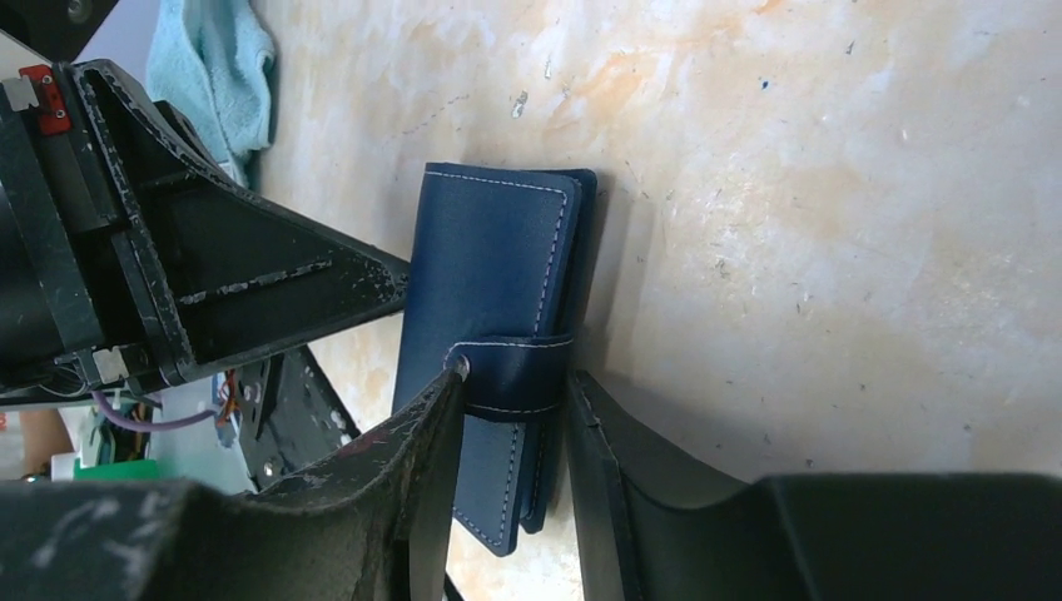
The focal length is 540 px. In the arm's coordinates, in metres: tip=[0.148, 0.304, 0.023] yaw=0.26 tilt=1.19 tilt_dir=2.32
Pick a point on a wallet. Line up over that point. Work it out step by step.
Wallet: at (499, 269)
Spot straight below the gripper: (516, 378)
Error right in the image ≈ 0.001 m
Error up in the image ≈ 0.029 m
Image right, in the arm's axes = (cos(yaw), sin(yaw)) = (cos(0.26), sin(0.26)) = (0.966, 0.257)
Image up, in the arm's axes = (-sin(yaw), cos(yaw)) = (-0.257, 0.966)
Move = error right × image right + error up × image up = 0.001 × (0.966, 0.257) + 0.029 × (-0.257, 0.966) = (-0.006, 0.028) m
Goal = tip + move = (0.148, 0.304) + (-0.006, 0.028) = (0.142, 0.332) m
Distance to move = √((-0.006)² + 0.028²) = 0.029 m
Already lined up (within 0.02 m)? 0.029 ≥ 0.02, so no
